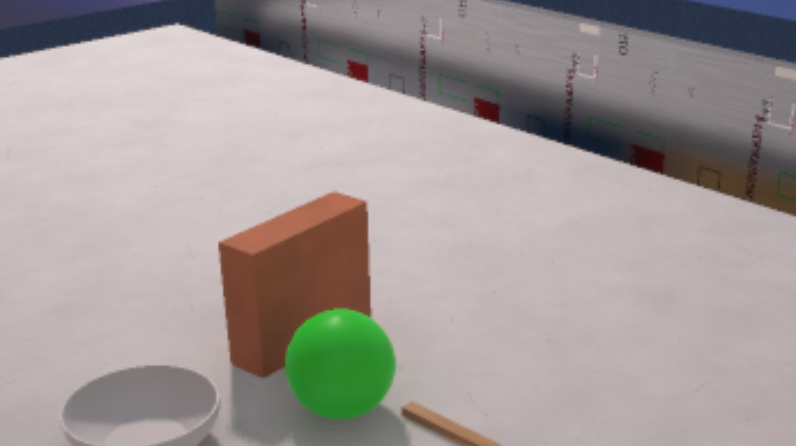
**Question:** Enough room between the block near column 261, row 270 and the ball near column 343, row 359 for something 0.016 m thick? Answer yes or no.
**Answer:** Yes

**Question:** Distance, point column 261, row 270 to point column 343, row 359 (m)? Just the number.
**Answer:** 0.093

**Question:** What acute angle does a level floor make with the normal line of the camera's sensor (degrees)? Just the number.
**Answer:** 23

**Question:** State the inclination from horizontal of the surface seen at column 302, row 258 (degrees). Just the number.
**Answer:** 90

